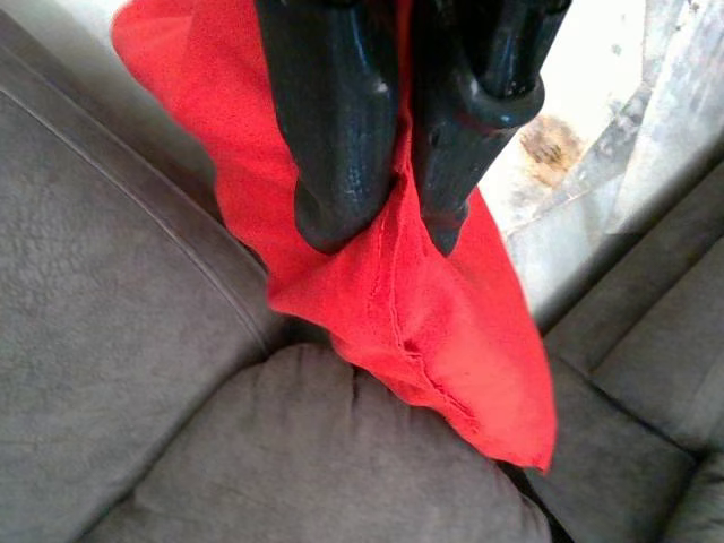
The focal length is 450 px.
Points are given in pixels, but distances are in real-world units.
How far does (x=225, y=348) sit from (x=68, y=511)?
13.0cm

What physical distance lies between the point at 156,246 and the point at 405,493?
0.653 feet

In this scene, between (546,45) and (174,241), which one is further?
(174,241)

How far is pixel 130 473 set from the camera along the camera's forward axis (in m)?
0.273

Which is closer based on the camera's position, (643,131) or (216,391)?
(216,391)

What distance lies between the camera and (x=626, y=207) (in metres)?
1.053

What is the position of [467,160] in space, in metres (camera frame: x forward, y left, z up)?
(0.063, -0.014, 0.015)

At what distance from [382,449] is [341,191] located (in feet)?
0.689

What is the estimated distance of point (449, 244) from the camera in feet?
0.258

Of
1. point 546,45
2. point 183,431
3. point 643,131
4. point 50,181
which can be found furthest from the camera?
point 643,131

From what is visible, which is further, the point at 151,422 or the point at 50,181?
the point at 151,422

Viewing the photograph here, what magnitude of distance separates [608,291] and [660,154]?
35.7 centimetres

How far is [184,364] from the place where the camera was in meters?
0.274

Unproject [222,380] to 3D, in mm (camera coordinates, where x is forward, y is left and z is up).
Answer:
(287, 92, -72)

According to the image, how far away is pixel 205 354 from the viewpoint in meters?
0.281

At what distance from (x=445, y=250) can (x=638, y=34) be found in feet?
3.399

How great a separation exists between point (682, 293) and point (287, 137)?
39.13 inches

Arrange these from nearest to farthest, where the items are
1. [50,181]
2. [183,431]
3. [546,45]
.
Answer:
[546,45]
[50,181]
[183,431]

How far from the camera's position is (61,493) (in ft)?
0.849

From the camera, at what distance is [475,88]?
5.6 centimetres

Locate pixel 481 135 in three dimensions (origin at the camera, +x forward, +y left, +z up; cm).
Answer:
(6.0, -1.6, 1.8)

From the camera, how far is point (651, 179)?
3.432 ft

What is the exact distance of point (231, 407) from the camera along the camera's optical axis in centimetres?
25.9
